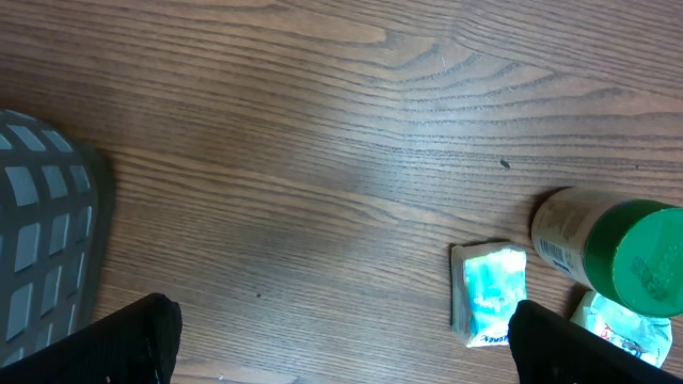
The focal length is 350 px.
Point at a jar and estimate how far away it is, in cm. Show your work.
Location: (605, 235)
Edge pixels: (602, 293), (620, 195)
Apparent size = √((620 − 602)² + (293 − 195)²) = 100 px
Real size ≈ 6.1 cm
Depth = focal length × real size ÷ apparent size = 350 × 6.1 ÷ 100 = 21.4 cm
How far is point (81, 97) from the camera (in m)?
0.252
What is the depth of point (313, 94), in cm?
25.6
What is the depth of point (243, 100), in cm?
25.5
